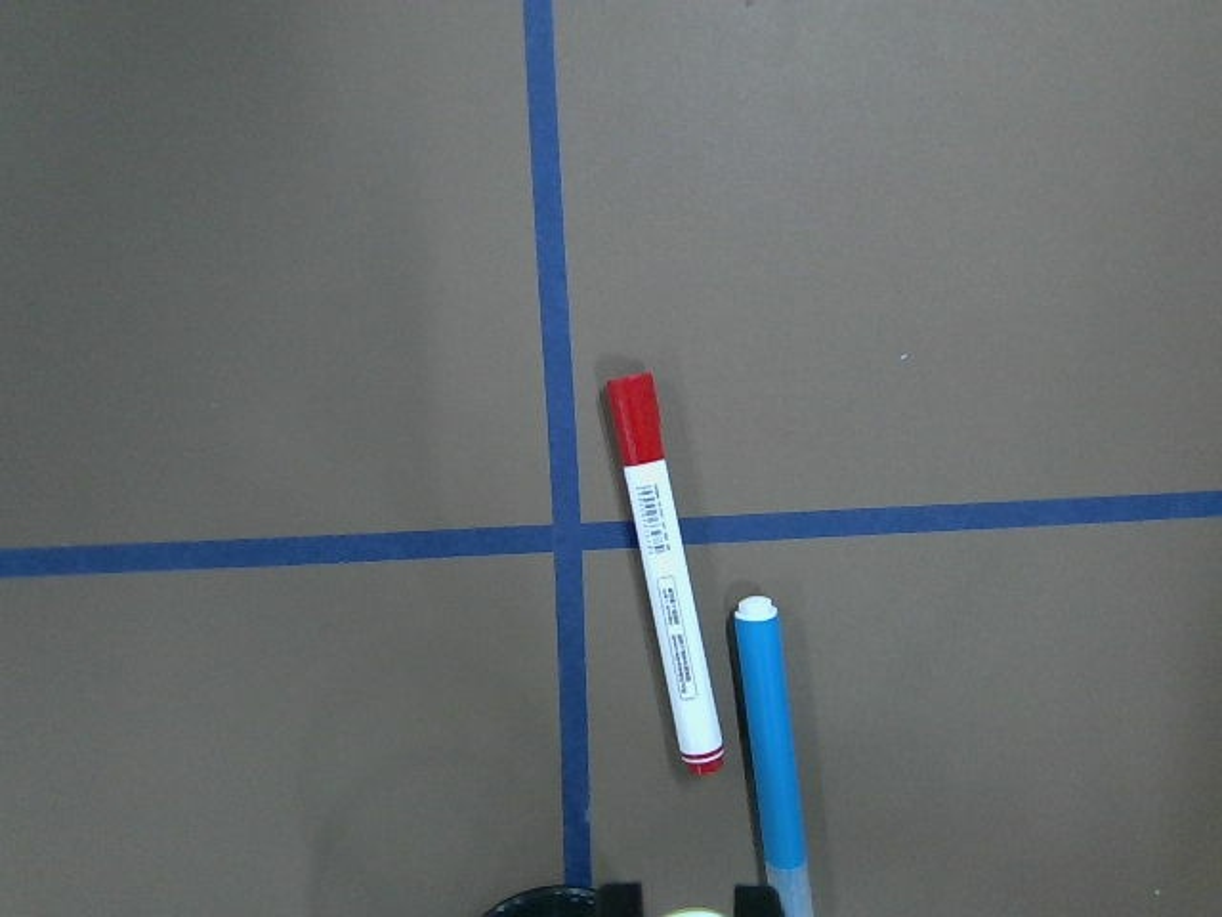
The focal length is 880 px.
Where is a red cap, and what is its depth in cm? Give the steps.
Pixel: (636, 421)
Opposite edges: (628, 377), (644, 464)
Size in the image = sqrt((644 - 628)**2 + (464 - 377)**2) = 88 px
Physical size ~ 3.0 cm
Depth = focal length * physical size / size in the image = 880 * 3.0 / 88 = 30.0 cm
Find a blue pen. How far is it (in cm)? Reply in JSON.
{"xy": [772, 736], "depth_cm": 31.3}
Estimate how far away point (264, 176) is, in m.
0.299
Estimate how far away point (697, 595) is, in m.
0.320
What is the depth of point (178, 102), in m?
0.295
